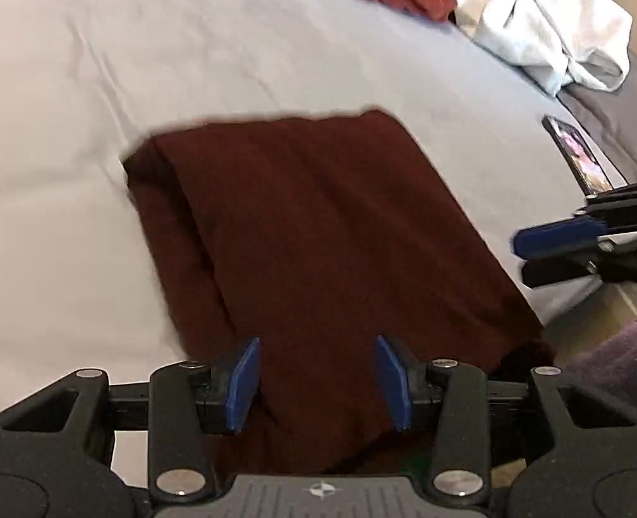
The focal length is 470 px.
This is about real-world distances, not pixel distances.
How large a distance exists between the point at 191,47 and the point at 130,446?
330mm

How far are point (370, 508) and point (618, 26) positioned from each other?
2.731ft

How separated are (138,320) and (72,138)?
0.14 meters

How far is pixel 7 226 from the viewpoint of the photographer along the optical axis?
216 mm

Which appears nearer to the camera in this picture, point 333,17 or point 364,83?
point 364,83

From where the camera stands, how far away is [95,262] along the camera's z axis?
0.744 feet

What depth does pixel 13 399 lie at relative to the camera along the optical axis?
17.2 cm

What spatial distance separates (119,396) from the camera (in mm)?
95

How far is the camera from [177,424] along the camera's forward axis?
0.08 meters

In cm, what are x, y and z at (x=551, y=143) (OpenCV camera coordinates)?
(29.2, -14.2, 52.9)

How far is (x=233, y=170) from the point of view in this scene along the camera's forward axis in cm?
26.6

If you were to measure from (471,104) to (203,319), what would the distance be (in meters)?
0.42

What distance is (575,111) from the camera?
631 mm

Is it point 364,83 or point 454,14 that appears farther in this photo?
point 454,14

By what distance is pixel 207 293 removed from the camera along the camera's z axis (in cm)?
22.9

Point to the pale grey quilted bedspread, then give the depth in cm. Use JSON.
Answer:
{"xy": [2, 75], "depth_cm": 27.4}

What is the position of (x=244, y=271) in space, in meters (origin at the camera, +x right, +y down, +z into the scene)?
(-0.037, 0.006, 0.237)

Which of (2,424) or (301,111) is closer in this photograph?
(2,424)
